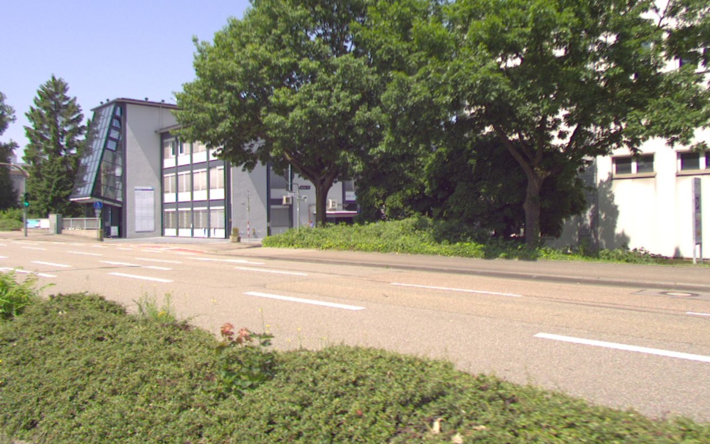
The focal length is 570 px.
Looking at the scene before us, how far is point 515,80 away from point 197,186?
4086 cm

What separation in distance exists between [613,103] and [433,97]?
5.93 metres

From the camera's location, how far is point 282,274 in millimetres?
15474

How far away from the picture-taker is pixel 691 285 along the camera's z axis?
12.0m

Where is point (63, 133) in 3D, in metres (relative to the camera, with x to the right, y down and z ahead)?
(-34.21, -10.14, 66.21)

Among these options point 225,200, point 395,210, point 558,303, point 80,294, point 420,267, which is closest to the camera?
point 558,303

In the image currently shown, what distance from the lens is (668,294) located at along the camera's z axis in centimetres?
1126

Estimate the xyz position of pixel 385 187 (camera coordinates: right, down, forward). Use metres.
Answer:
(1.50, -1.63, 27.68)

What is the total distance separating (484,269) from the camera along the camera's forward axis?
1602 cm

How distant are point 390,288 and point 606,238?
20.3m

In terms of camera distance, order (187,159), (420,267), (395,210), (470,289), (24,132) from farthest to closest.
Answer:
(24,132) > (187,159) > (395,210) > (420,267) > (470,289)

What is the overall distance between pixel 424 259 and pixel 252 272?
6254 millimetres

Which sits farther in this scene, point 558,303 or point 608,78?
point 608,78

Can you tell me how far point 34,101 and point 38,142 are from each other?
199 inches

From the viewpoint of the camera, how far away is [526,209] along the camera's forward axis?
2193cm

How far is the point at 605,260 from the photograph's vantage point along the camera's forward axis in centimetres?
1849

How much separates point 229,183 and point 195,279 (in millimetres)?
36783

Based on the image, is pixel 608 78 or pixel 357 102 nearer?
pixel 608 78

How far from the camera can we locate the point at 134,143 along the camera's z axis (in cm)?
5747

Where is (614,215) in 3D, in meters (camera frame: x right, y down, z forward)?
(12.96, -0.32, 28.25)

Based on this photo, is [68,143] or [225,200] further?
[68,143]

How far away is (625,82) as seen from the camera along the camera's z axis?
16.7 metres

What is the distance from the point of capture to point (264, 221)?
171 feet
